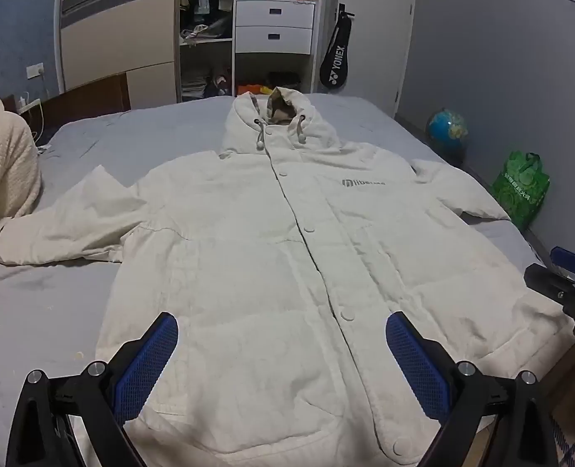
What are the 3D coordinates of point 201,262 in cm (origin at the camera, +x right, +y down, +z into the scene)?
(-9.7, 3.2, 27.5)

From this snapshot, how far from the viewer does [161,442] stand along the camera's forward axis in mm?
119

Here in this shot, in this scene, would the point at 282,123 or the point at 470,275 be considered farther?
the point at 282,123

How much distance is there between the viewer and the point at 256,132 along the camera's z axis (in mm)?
501

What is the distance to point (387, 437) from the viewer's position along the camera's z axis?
5.18 inches

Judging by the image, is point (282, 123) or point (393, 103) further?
point (393, 103)

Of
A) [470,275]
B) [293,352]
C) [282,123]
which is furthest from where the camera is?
[282,123]

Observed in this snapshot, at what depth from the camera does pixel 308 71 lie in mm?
1505

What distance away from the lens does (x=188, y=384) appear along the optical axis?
0.530ft

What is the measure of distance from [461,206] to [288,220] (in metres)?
0.330

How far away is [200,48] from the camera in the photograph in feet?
4.418

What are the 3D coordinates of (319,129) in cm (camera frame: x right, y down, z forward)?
(6.9, -22.6, 52.1)

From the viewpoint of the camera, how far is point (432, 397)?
0.193 ft

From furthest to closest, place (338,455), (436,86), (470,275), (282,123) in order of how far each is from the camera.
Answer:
(436,86) > (282,123) > (470,275) > (338,455)

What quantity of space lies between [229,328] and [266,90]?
1.731 m

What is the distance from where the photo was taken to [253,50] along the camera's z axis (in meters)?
1.324

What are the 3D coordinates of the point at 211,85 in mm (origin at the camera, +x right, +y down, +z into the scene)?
(-560, -1125, 1639)

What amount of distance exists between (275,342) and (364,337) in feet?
0.271

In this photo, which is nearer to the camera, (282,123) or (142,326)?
(142,326)

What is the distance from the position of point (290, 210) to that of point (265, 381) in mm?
255

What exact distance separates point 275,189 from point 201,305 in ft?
0.805

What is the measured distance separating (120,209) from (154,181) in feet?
0.331

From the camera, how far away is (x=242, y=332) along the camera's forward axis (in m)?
0.206
